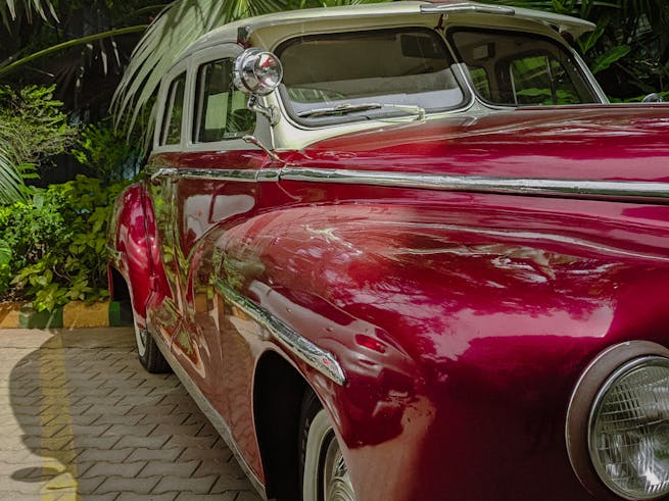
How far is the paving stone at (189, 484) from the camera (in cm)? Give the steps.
Edges: (155, 485), (215, 486)
Real size ≈ 21.6 cm
Apparent size = √((215 - 155)² + (486 - 485)²) = 60 px
Focal length ≈ 830 px
Depth = focal length · real size / apparent size = 830 · 21.6 / 60 = 298.8 cm
